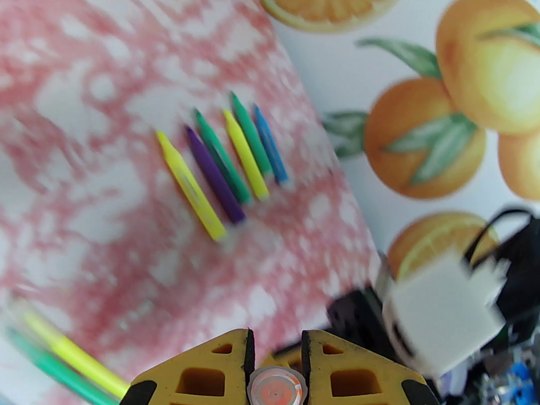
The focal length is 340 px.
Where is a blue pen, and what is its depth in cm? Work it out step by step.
Position in the image: (266, 135)
Edge pixels: (254, 105), (284, 183)
Size in the image = sqrt((284 - 254)^2 + (183 - 105)^2) = 84 px
Real size ≈ 11.6 cm
Distance = focal length * real size / size in the image = 340 * 11.6 / 84 = 47.0 cm
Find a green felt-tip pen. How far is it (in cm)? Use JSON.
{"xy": [53, 367], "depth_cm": 14.9}
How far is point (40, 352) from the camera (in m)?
0.15
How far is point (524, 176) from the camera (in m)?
0.59
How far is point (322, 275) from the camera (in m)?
0.49
